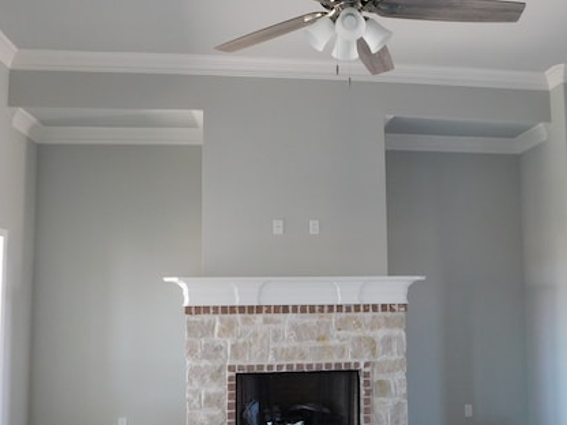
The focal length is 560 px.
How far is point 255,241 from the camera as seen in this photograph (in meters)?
4.66

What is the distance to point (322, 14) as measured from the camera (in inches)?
94.8

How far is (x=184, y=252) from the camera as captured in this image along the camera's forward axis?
17.8 ft

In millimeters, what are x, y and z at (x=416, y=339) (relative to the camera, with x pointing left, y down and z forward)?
(-1313, 1260, 5441)

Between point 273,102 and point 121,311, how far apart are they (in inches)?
93.3

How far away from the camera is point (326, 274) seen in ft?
15.2

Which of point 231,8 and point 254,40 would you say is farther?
point 231,8

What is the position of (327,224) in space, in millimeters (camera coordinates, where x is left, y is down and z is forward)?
(-375, 99, 4716)

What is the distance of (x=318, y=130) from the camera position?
483cm

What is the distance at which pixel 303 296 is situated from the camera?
450 centimetres

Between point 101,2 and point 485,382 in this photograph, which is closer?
point 101,2

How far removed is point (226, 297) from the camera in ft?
14.6

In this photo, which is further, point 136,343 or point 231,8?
point 136,343

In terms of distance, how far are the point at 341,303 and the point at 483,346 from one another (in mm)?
1905

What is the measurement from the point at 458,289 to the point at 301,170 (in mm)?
2102

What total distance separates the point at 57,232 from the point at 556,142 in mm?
4647

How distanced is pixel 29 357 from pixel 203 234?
204cm

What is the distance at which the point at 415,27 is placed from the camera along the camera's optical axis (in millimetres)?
4171

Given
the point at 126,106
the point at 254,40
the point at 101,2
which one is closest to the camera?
the point at 254,40

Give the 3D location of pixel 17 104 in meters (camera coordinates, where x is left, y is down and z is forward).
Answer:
(2.12, -0.86, 4.76)

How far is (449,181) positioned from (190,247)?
2.67 m

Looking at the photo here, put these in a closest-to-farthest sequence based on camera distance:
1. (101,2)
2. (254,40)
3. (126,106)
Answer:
(254,40), (101,2), (126,106)

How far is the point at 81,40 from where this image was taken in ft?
14.8
